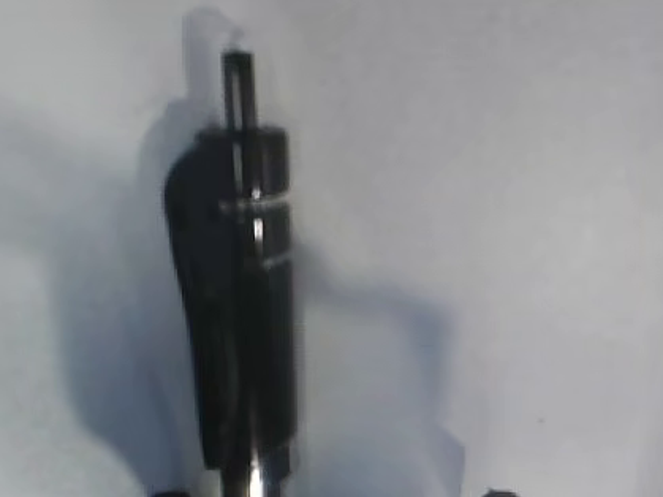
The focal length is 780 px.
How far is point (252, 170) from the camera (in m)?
0.096
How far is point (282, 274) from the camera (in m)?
0.103
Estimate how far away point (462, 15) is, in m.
0.100
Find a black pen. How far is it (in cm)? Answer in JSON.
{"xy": [252, 450], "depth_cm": 10.9}
